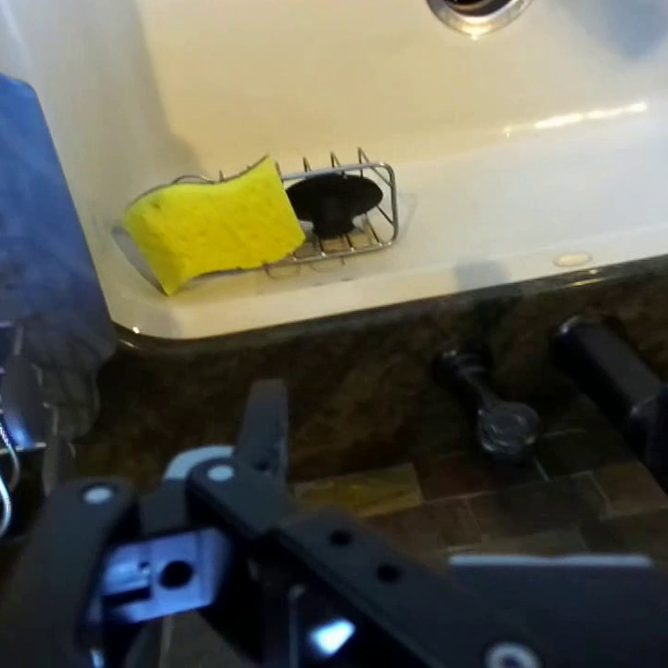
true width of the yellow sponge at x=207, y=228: 65 mm
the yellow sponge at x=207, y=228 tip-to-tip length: 113 mm
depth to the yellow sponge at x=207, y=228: 500 mm
